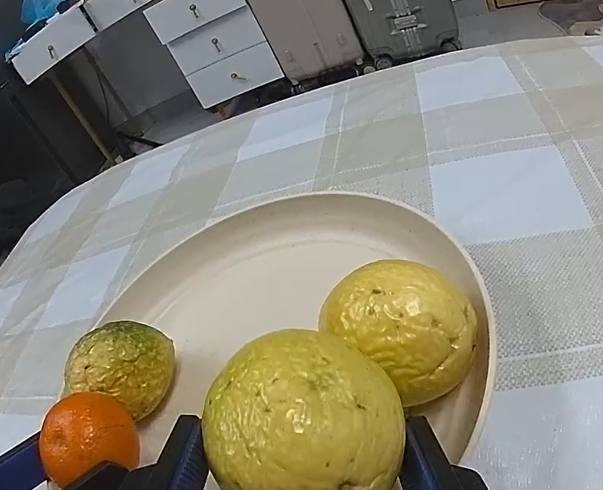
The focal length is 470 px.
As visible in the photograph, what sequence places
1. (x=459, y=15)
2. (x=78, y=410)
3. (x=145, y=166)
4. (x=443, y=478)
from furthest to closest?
1. (x=459, y=15)
2. (x=145, y=166)
3. (x=78, y=410)
4. (x=443, y=478)

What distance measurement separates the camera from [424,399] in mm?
139

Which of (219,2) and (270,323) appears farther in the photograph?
(219,2)

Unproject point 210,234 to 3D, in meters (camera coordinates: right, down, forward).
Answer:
(-0.051, -0.006, 0.259)

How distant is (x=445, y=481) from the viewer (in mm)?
83

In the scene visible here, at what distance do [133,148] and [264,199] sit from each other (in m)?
2.16

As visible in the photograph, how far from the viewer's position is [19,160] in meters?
1.96

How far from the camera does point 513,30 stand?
1637 millimetres

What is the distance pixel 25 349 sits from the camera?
31.5 centimetres

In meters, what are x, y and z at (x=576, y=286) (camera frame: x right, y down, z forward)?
(0.115, 0.014, 0.169)

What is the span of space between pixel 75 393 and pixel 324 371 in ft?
0.41

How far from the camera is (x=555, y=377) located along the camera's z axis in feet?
0.48

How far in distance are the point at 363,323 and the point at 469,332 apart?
34 mm

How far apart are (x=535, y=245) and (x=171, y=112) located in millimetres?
2332

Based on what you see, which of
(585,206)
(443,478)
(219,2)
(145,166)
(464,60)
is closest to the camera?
(443,478)

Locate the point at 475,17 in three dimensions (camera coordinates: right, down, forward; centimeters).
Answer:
(79.3, -108.9, 187.1)

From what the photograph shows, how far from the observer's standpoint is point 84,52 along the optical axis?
2.03 meters

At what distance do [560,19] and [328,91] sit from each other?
1765mm

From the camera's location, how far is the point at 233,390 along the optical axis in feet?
0.35

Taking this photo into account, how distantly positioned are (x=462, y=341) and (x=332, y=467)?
0.06 metres

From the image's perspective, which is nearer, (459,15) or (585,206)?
(585,206)

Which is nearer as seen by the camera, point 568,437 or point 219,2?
point 568,437

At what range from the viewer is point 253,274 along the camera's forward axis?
0.24 m
